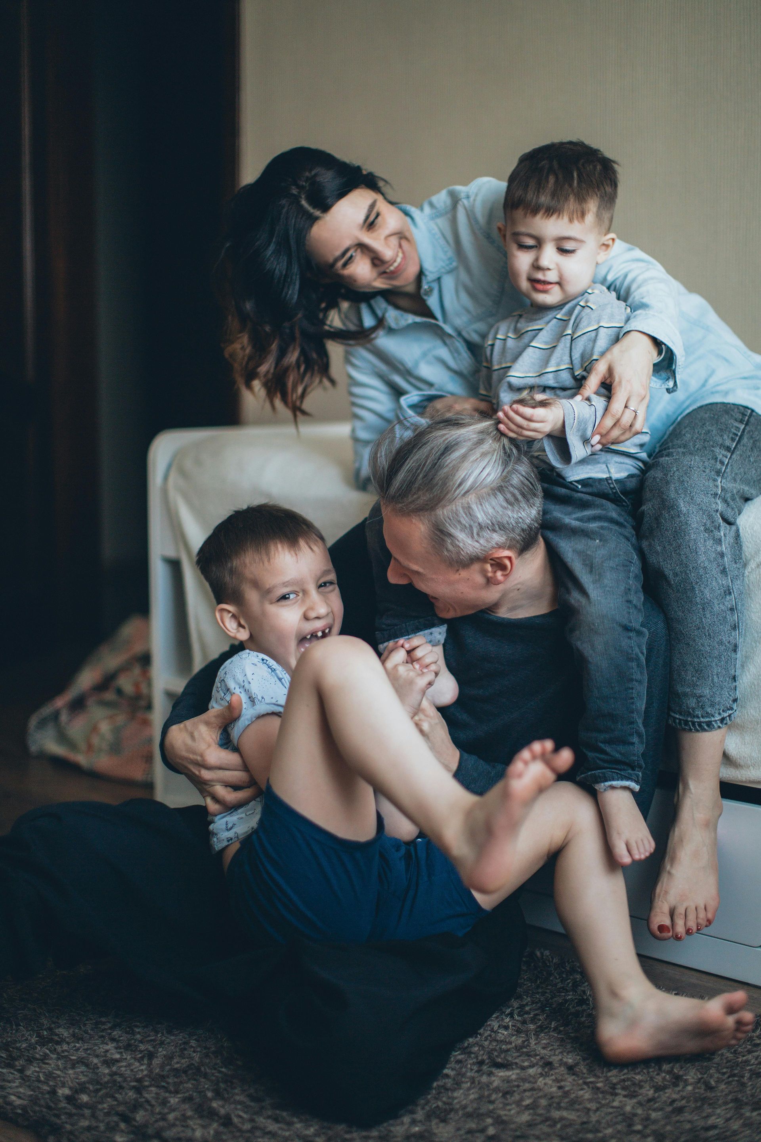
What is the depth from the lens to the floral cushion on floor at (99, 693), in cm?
197.6
